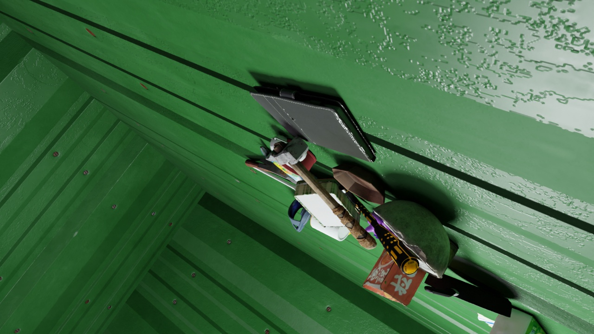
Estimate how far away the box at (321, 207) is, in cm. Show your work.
Opposite edges: (300, 183), (342, 225)
Real size across the view ≈ 15.8 cm
Size in pixels = √((342 - 300)² + (225 - 183)²) = 59 px
Focal length ≈ 430 px
Distance = focal length × real size / size in pixels = 430 × 15.8 / 59 = 115.2 cm
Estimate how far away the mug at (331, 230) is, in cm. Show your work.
Opposite edges: (309, 220), (350, 234)
Real size across the view ≈ 13.1 cm
Size in pixels = √((350 - 309)² + (234 - 220)²) = 43 px
Distance = focal length × real size / size in pixels = 430 × 13.1 / 43 = 131.0 cm
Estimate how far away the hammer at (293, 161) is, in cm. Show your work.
Opposite edges: (273, 148), (376, 243)
Real size across the view ≈ 30.1 cm
Size in pixels = √((376 - 273)² + (243 - 148)²) = 140 px
Distance = focal length × real size / size in pixels = 430 × 30.1 / 140 = 92.5 cm
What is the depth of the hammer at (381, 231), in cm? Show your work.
Opposite edges: (339, 188), (416, 272)
Real size across the view ≈ 24.3 cm
Size in pixels = √((416 - 339)² + (272 - 188)²) = 114 px
Distance = focal length × real size / size in pixels = 430 × 24.3 / 114 = 91.7 cm
